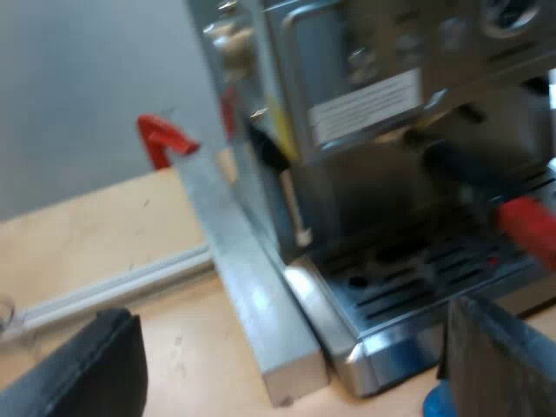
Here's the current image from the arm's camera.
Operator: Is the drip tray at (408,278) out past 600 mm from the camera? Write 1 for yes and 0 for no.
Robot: 0
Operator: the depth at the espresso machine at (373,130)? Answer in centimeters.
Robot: It's 32.3 cm away.
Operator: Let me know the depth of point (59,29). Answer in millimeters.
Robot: About 1013 mm from the camera.
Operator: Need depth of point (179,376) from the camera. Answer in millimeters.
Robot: Depth: 489 mm.
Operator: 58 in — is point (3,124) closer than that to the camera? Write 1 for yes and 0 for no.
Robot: 1
